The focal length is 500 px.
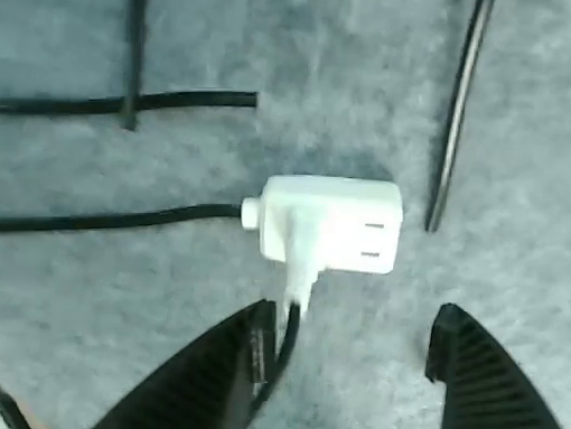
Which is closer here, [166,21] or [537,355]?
[166,21]

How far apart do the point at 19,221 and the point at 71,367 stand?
3.04 inches

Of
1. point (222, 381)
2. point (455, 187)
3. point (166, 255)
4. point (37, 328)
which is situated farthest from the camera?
point (37, 328)

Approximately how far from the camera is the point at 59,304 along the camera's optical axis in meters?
0.220

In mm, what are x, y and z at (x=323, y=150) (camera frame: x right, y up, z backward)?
(13, 23, -179)

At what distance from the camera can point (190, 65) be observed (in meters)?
0.167

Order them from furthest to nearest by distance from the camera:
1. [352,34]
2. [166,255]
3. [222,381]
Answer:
1. [166,255]
2. [352,34]
3. [222,381]

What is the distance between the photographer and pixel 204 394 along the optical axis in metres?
0.095

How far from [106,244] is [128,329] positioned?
1.73 inches

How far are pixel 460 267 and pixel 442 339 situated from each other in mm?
94

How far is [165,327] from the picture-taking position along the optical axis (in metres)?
0.224

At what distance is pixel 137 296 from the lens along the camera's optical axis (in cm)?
21.7

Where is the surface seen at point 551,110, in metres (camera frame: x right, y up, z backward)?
(0.089, 0.035, -0.166)

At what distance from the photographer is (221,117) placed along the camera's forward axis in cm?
17.6

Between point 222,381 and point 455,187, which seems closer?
point 222,381

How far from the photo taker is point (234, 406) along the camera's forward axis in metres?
0.099

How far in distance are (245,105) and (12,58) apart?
0.253ft

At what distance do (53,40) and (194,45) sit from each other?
0.044 metres

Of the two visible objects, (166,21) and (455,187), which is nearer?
(166,21)

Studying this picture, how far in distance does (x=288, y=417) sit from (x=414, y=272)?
0.328 ft

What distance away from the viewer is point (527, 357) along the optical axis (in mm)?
220

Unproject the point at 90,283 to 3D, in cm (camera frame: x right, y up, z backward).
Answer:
(-8.1, -2.9, -21.5)

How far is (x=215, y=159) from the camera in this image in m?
0.184
